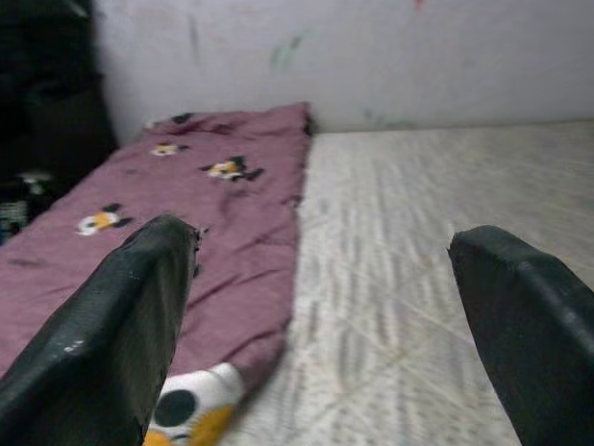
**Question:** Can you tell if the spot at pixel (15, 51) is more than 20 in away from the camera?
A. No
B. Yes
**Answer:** B

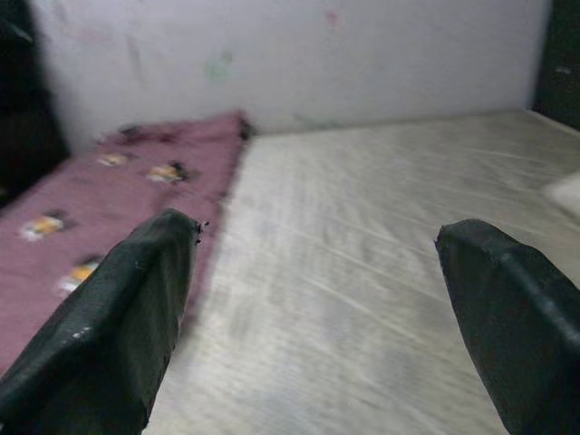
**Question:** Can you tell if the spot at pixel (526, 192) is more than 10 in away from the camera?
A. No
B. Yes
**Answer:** B

